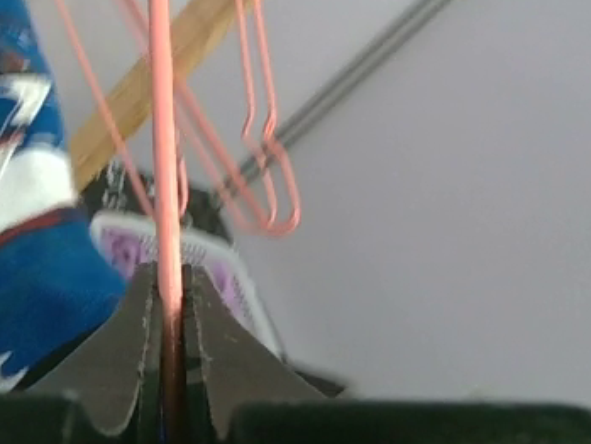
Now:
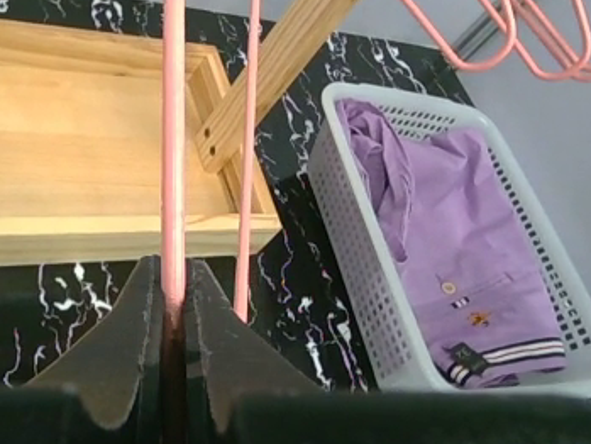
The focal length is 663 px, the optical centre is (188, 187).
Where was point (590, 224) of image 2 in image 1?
[315, 346]
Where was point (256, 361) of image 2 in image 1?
on the gripper
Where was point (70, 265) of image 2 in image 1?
out of view
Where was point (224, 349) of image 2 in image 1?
on the gripper
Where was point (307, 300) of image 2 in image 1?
hidden
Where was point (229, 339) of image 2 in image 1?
on the gripper
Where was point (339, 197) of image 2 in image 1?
hidden
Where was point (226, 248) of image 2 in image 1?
out of view
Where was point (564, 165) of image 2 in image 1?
[298, 294]
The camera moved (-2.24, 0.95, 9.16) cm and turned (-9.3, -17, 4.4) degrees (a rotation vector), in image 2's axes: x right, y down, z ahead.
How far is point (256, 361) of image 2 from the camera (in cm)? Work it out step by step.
Same point in image 1: it moves with the camera, so can't triangulate
Depth ≈ 8.7 cm
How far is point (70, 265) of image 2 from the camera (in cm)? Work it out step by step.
Same point in image 1: out of view, so can't triangulate
Depth ≈ 57.2 cm
